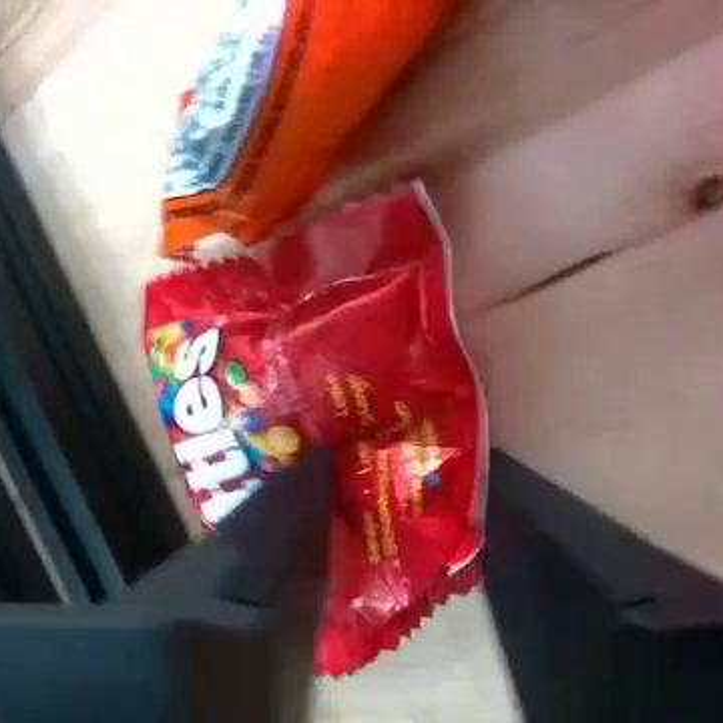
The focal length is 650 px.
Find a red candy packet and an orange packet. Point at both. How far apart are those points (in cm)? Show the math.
Red candy packet: at (346, 430), depth ≈ 8.8 cm
Orange packet: at (286, 101), depth ≈ 7.6 cm
Offset in the image plane ≈ 4.0 cm
Depth offset = 8.8 - 7.6 = 1.2 cm
Total distance = √(offset in the image plane² + depth offset²) = √(4.0² + 1.2²) = 4.2 cm
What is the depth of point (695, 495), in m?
0.085
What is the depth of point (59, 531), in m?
0.127
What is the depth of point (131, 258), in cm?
11.7
